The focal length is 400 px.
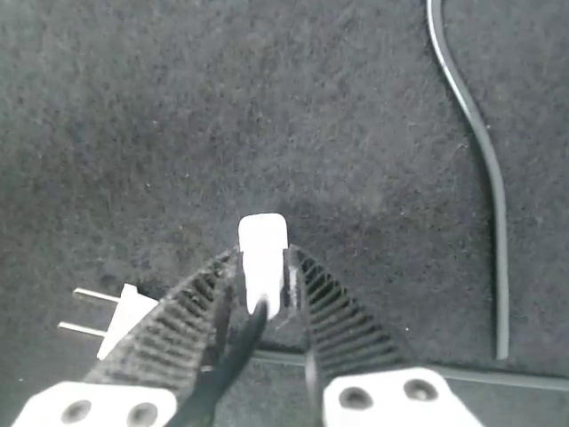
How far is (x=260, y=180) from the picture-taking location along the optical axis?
13.3 centimetres

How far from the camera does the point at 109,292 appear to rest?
0.146 metres

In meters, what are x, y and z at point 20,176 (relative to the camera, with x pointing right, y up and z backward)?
(-0.086, 0.010, -0.135)

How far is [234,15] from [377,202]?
0.073m

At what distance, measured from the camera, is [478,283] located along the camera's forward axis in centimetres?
14.1

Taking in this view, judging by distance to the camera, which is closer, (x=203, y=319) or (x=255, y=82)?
(x=203, y=319)

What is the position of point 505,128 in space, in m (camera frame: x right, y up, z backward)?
(0.070, 0.025, -0.127)

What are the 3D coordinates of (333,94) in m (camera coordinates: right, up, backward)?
(0.017, 0.035, -0.125)

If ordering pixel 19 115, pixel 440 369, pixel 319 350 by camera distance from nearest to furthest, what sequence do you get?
pixel 319 350 < pixel 19 115 < pixel 440 369

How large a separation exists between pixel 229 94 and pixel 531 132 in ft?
0.311

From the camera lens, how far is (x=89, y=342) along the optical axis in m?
0.152

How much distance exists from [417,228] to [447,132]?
0.106 feet

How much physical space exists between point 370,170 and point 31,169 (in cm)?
11.2

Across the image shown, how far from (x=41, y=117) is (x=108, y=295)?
0.064 meters

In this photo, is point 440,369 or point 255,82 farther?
point 440,369

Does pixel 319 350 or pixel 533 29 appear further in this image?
pixel 533 29

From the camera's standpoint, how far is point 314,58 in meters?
0.122

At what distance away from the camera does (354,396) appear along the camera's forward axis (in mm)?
77

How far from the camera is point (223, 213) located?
0.137 m

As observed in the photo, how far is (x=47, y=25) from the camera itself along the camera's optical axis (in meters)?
0.122

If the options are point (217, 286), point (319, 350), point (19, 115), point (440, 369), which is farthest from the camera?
point (440, 369)

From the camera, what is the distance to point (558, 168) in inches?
5.10

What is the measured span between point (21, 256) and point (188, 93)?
0.084 meters
